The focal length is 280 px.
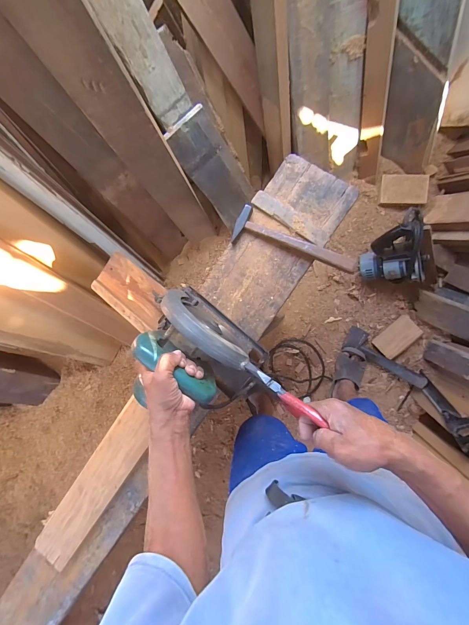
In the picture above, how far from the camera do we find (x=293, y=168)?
2.096ft

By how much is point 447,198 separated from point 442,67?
16.14 inches

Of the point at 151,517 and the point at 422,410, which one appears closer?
the point at 151,517

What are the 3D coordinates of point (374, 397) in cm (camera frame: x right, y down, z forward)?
(58.7, 35.9, 119.2)

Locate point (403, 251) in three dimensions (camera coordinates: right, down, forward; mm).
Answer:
(562, -204, 940)

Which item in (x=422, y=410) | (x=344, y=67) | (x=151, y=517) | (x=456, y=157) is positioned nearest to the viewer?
(x=151, y=517)

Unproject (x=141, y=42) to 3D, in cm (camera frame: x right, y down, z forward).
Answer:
(-19.3, -55.9, 58.6)

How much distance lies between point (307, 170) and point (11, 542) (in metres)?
1.761

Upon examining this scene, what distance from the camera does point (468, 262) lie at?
3.333ft

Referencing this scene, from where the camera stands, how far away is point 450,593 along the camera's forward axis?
0.228m

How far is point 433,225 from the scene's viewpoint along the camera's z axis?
1027 millimetres

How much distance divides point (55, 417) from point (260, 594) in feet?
3.557

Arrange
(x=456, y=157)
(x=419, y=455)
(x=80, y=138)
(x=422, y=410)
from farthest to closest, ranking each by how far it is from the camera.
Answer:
(x=422, y=410) > (x=456, y=157) > (x=80, y=138) > (x=419, y=455)

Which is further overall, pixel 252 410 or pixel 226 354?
pixel 252 410

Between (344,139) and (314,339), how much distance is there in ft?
2.455

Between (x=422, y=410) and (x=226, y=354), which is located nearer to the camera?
(x=226, y=354)

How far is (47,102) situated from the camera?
557 mm

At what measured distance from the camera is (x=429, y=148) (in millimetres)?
932

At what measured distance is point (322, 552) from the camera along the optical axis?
0.956ft

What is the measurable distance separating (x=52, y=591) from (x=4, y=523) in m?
0.568

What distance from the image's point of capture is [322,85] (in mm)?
776

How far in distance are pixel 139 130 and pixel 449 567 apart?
0.850 metres

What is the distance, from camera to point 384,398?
3.916 ft
